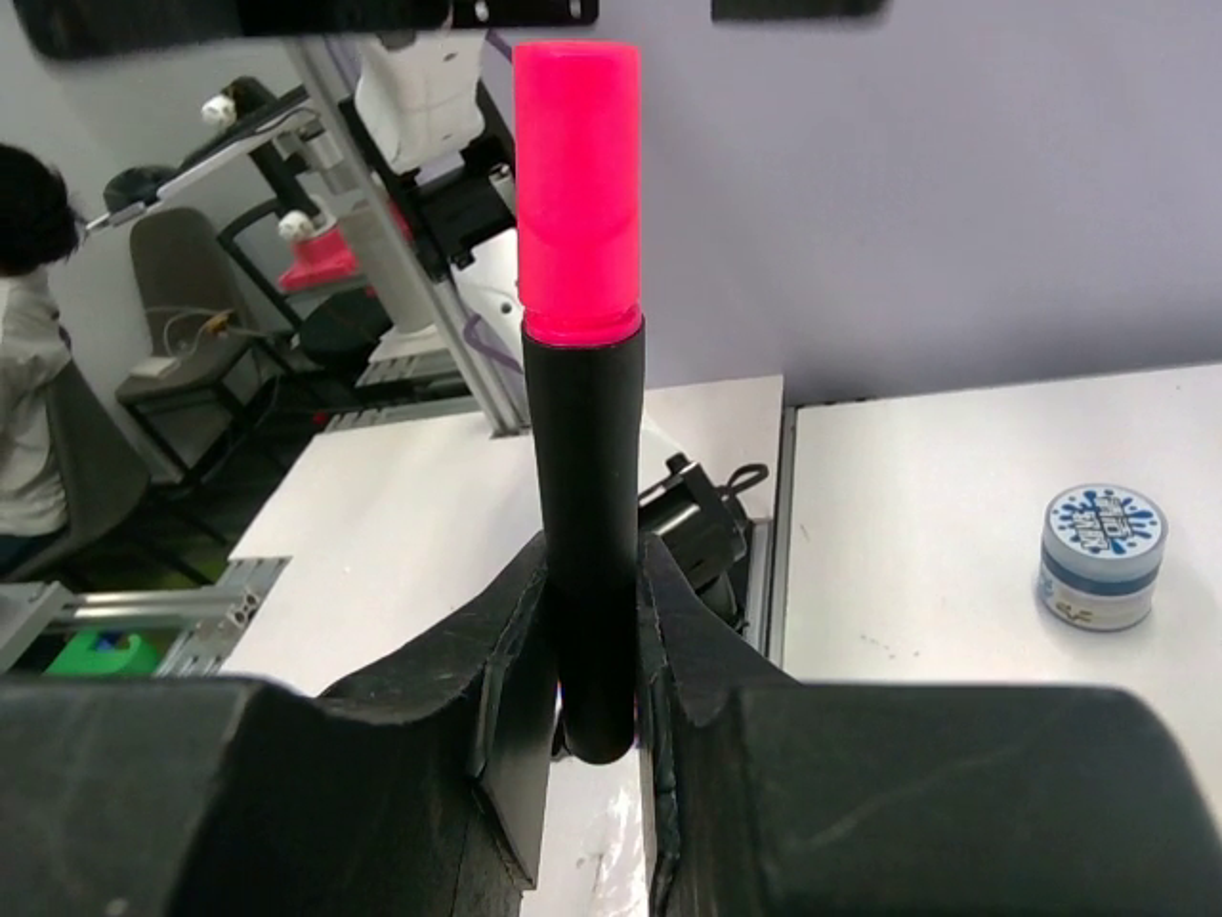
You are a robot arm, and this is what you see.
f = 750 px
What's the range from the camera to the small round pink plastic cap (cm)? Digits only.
8.2

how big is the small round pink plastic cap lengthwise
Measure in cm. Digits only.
3.4

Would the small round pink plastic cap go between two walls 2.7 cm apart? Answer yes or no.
Yes.

